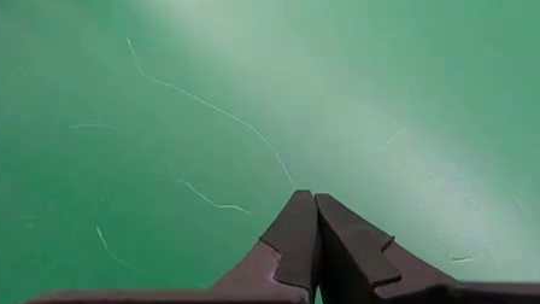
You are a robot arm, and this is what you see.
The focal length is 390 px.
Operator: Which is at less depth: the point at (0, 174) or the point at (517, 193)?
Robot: point at (517, 193)
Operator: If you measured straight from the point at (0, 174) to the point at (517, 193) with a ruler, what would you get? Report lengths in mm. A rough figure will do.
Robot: 282
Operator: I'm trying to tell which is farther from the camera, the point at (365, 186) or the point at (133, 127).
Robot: point at (133, 127)
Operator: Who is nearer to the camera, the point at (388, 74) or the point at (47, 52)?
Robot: point at (388, 74)
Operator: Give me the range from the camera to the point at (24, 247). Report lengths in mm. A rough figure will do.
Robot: 211
